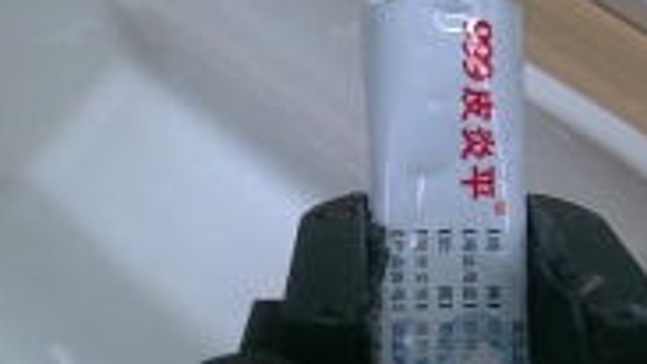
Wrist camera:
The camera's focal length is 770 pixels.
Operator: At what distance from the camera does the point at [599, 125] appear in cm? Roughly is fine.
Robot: 15 centimeters
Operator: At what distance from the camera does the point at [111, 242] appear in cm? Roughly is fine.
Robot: 31 centimeters
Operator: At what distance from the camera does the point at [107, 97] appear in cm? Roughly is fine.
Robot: 33 centimeters
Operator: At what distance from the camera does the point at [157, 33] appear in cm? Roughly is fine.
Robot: 32 centimeters
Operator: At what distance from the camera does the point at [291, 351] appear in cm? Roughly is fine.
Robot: 8 centimeters
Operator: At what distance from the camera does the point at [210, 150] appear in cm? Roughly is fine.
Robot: 31 centimeters
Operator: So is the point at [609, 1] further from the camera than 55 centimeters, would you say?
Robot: No
